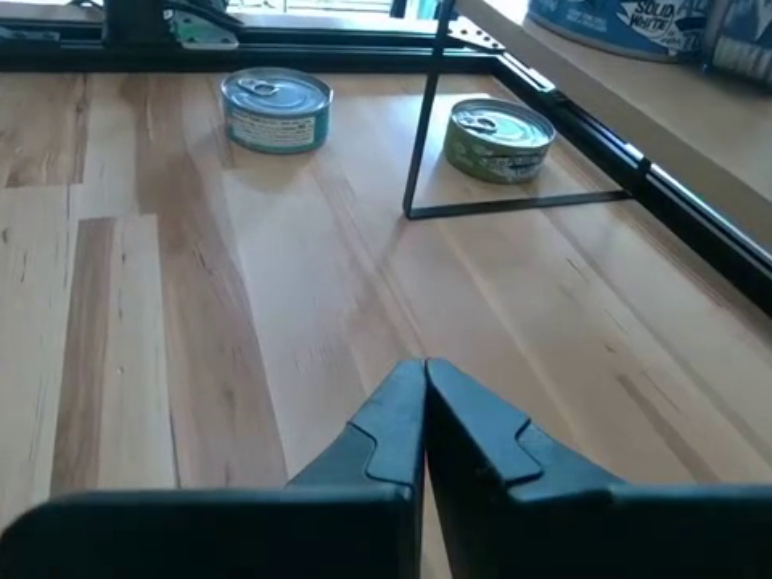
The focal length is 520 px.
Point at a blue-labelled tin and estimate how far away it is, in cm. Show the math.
Pixel: (647, 29)
Edge pixels: (552, 30), (703, 30)
Size in pixels = 703 - 552 = 151 px
Real size: about 5.7 cm
Depth = focal length * real size / size in pixels = 520 * 5.7 / 151 = 19.6 cm
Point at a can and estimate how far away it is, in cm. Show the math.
Pixel: (279, 98)
Edge pixels: (224, 110), (328, 110)
Size in pixels = 328 - 224 = 104 px
Real size: about 7.8 cm
Depth = focal length * real size / size in pixels = 520 * 7.8 / 104 = 39.0 cm
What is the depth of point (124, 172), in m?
0.353
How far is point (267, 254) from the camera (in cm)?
31.4
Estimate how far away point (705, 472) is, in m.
0.245
